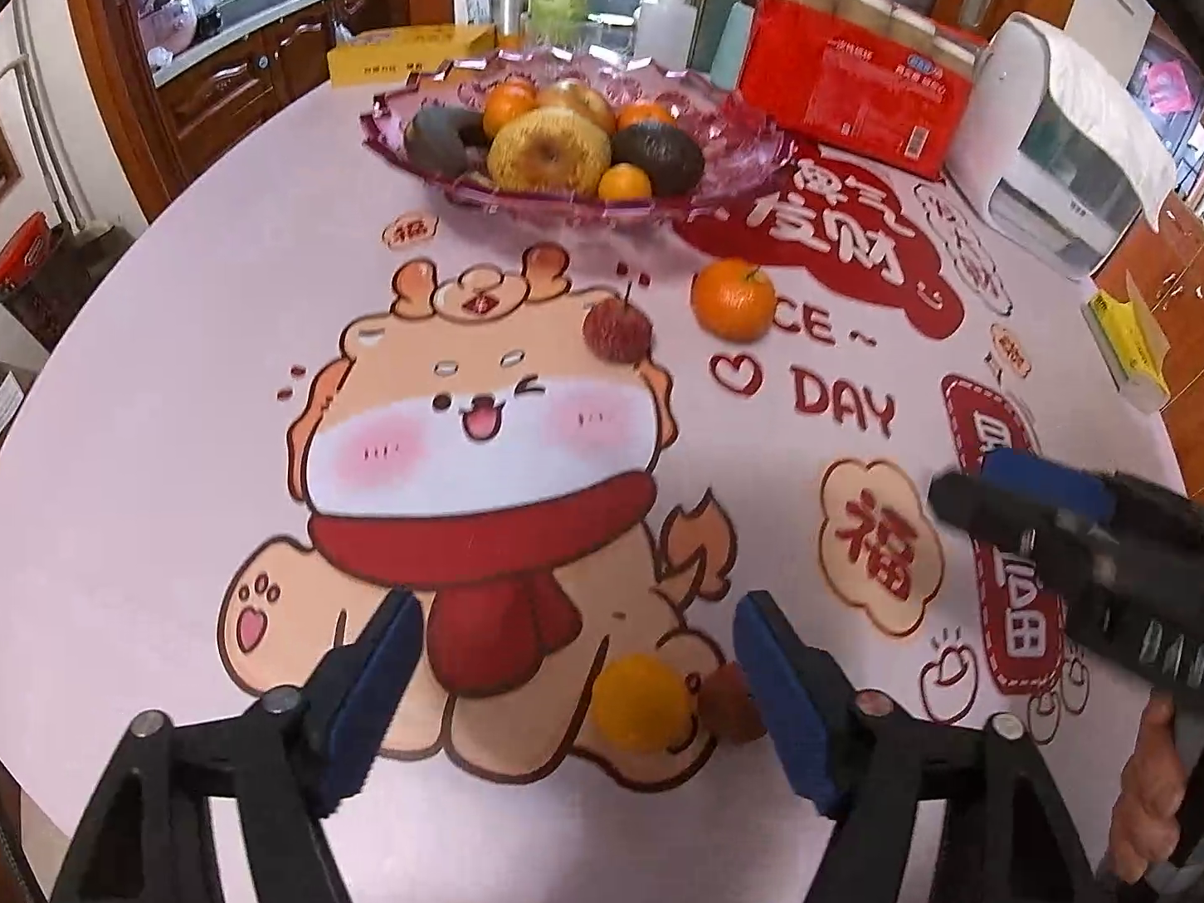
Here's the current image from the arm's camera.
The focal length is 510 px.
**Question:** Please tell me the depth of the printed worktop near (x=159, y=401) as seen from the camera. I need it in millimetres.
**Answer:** approx. 219 millimetres

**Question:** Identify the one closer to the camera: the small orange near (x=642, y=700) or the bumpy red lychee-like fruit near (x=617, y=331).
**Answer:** the small orange

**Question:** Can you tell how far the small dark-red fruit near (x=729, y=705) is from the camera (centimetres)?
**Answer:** approx. 15.4 centimetres

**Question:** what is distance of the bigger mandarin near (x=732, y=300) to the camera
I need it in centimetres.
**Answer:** approx. 23.7 centimetres

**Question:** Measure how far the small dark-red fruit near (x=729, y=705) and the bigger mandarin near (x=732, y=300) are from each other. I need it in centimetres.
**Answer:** approx. 18.5 centimetres

